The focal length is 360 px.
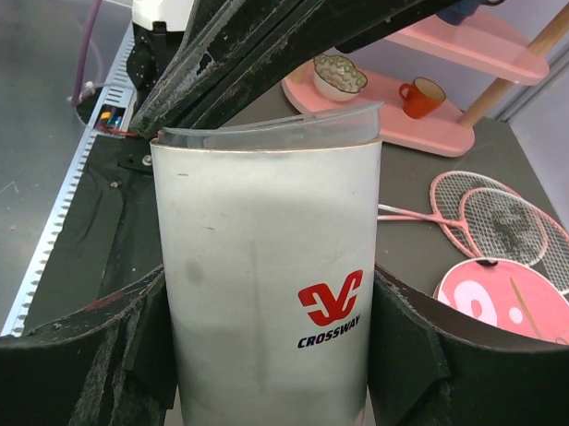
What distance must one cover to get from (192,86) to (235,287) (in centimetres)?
4.6

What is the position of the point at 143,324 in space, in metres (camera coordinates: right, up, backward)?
(-0.035, -0.028, -0.089)

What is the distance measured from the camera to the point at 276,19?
0.077 meters

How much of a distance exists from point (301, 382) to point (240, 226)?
1.70 inches

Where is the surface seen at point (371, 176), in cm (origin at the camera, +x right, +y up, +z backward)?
(2.1, 0.9, -8.7)

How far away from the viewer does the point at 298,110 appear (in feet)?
1.977

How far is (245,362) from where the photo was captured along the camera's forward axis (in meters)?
0.086

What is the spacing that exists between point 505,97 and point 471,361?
976 mm

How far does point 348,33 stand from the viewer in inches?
3.14

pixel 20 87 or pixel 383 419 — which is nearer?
pixel 383 419

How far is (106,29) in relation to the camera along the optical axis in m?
0.572

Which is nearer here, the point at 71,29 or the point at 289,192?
the point at 289,192

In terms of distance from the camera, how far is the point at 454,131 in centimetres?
69.5

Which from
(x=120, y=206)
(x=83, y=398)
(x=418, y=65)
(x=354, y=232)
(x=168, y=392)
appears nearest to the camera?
(x=83, y=398)

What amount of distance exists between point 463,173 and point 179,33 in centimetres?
53.6

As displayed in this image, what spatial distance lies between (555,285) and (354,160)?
0.650 meters

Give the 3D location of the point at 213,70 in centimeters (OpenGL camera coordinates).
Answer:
(-1.6, 3.2, -8.0)

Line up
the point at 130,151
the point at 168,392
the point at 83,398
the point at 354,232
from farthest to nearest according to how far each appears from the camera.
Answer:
the point at 130,151, the point at 168,392, the point at 354,232, the point at 83,398

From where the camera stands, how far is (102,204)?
1.324 feet

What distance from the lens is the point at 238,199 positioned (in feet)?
0.244

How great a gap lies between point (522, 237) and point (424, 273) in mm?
232

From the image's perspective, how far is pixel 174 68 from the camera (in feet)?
0.273

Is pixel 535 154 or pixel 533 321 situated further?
pixel 535 154
